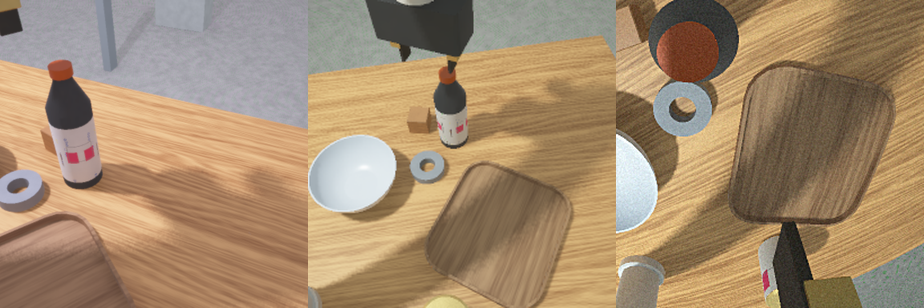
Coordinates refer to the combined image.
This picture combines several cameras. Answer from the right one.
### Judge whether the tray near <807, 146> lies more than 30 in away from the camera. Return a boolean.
false

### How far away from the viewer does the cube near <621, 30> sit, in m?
That's 0.232 m.

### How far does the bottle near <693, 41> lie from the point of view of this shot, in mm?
About 122 mm from the camera.

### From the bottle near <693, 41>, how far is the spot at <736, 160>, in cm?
25.0 cm or so.

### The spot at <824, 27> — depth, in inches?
That's 12.4 in.

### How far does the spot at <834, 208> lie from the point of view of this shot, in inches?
The spot at <834, 208> sits about 18.0 in away.

